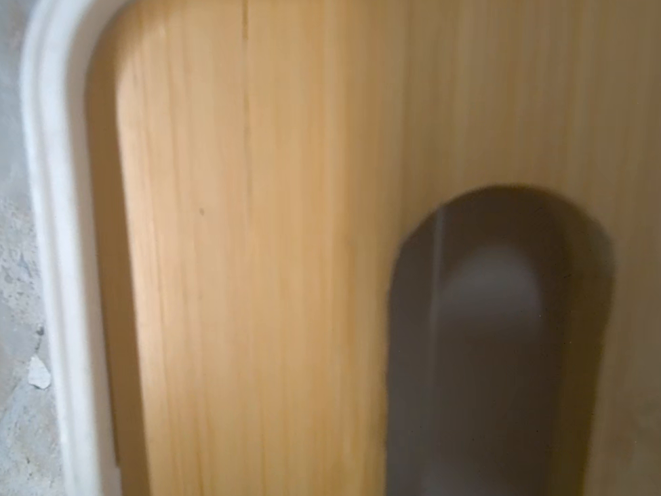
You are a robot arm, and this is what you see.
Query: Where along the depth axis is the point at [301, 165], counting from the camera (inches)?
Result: 2.3 inches
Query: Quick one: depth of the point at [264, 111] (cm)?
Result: 5.6 centimetres
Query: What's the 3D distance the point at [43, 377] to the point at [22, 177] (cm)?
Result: 5.2 centimetres
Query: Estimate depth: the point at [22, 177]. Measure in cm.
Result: 11.0 centimetres
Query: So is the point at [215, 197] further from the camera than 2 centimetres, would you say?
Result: yes
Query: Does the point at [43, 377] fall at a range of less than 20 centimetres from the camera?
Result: yes
